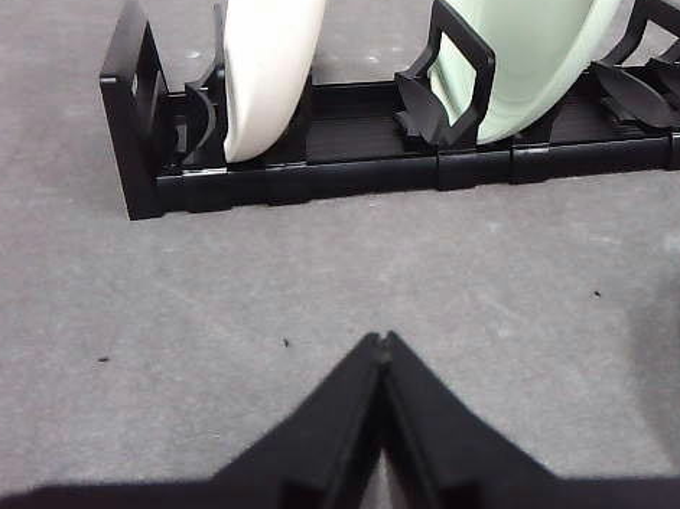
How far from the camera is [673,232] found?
1.132ft

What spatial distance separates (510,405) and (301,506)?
208 mm

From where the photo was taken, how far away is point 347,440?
0.292 feet

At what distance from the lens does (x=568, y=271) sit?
0.320 metres

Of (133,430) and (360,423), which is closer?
(360,423)

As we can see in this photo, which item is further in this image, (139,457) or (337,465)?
(139,457)

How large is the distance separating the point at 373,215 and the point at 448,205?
44 mm

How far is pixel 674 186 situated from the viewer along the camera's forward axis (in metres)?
0.381

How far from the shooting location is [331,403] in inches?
3.92

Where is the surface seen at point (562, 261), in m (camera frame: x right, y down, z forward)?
(0.112, 0.004, 0.326)

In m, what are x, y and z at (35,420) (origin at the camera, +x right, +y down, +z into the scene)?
(-0.112, 0.061, 0.254)

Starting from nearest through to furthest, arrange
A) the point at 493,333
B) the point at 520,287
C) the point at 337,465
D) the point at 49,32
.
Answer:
the point at 337,465, the point at 493,333, the point at 520,287, the point at 49,32

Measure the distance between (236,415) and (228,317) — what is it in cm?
5.4

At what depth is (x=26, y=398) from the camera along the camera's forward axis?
0.262 m

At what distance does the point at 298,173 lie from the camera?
0.358 m

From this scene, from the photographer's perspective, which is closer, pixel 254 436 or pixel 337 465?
pixel 337 465

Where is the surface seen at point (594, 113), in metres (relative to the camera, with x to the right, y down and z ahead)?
(0.179, -0.100, 0.449)

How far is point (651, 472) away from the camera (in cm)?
23.2

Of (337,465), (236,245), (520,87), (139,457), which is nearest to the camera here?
(337,465)

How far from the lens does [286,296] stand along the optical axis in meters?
0.306

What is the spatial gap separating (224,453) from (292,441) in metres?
0.163

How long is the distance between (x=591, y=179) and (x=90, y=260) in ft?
0.931

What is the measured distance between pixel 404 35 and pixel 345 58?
3.01 inches
